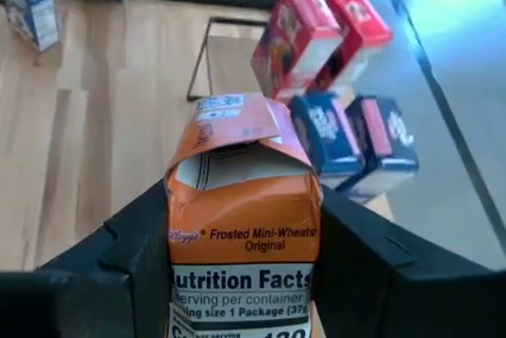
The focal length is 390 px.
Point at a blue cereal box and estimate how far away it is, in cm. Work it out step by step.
Position in the image: (321, 123)
Edges: (308, 94), (344, 180)
Size in the image = sqrt((344 - 308)^2 + (180 - 94)^2) = 93 px
Physical size: about 7.8 cm
Depth = focal length * physical size / size in the image = 390 * 7.8 / 93 = 32.7 cm
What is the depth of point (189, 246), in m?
0.08
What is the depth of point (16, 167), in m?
0.52
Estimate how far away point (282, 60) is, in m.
0.43
